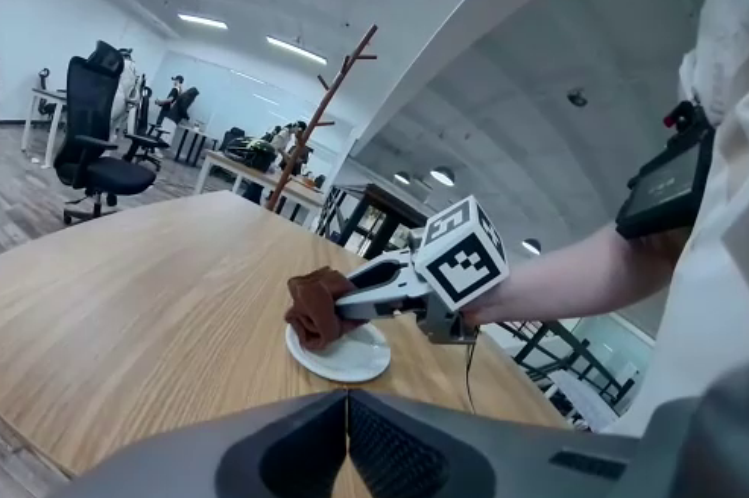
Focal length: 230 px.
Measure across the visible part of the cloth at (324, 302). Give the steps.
True span ~ 9.2 cm
Edges: (290, 324), (353, 285)
Span in the image = sqrt((353 - 290)**2 + (324 - 285)**2) = 74 px
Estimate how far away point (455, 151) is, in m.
4.55
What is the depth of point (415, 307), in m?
0.25
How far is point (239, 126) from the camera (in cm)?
457.9
